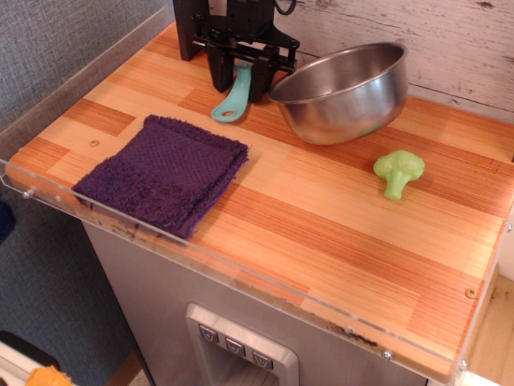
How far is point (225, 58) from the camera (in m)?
0.531
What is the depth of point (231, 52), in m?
0.520
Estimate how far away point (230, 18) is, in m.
0.491
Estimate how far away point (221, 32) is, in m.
0.519
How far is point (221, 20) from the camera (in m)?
0.514
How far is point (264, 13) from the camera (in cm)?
49.9
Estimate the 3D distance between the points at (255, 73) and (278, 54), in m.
0.027
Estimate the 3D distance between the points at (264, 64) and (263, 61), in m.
0.004
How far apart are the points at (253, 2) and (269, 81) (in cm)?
8.8
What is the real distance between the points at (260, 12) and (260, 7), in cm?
0.5
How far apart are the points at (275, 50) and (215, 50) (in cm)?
5.4
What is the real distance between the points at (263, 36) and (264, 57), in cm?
1.8
